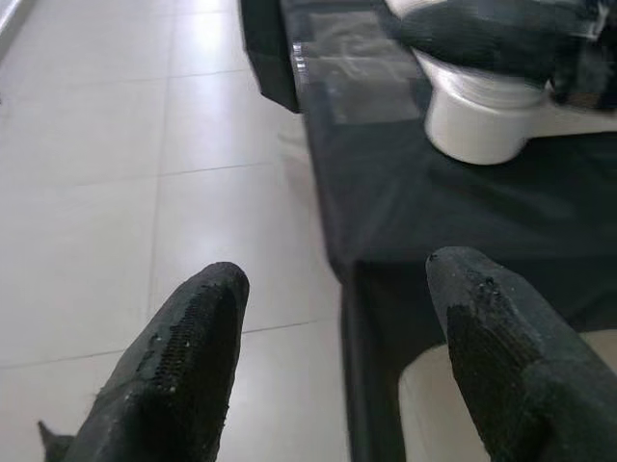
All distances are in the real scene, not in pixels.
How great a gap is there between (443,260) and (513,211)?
0.177m

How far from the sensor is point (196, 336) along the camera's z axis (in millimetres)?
68

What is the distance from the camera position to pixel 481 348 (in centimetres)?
7.0

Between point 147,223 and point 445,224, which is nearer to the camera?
point 445,224

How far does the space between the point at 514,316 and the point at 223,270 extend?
0.061 metres

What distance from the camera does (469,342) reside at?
0.244 feet

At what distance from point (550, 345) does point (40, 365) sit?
0.992 m

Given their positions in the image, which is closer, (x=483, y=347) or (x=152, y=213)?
(x=483, y=347)

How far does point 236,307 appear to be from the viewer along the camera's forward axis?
0.089 m

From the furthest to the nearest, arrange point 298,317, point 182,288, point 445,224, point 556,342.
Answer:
point 298,317 → point 445,224 → point 182,288 → point 556,342

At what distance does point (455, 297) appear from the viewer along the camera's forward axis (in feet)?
0.266

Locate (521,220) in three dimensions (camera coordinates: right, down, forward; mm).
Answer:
(128, -7, 235)

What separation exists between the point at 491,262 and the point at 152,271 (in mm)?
925

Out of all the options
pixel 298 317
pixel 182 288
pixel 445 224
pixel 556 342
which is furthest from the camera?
pixel 298 317

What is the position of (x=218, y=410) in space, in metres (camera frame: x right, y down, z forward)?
(-0.018, 0.035, 0.076)

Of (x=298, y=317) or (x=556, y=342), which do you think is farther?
(x=298, y=317)

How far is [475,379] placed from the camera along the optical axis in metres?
0.072

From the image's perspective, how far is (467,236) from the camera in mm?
229

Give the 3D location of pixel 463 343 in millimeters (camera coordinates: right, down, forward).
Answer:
(30, 22, 77)

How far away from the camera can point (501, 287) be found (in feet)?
0.238

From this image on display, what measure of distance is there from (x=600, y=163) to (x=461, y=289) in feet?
0.819

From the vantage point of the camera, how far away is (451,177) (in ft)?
0.835
